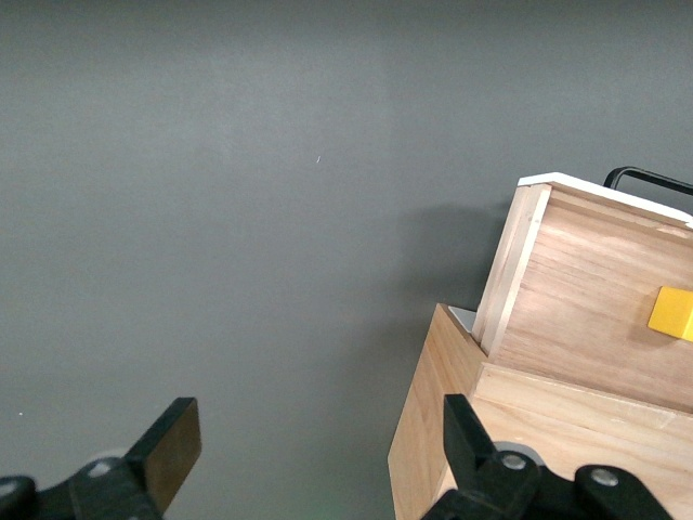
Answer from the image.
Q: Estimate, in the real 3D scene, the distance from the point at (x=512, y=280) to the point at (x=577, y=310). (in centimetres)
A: 11.6 centimetres
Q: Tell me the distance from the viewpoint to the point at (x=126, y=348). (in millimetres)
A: 605 millimetres
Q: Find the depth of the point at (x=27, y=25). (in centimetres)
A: 51.9 centimetres
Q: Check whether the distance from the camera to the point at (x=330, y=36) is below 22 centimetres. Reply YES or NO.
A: NO
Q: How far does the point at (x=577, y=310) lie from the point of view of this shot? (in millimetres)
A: 460 millimetres
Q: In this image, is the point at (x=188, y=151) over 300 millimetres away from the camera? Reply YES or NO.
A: YES
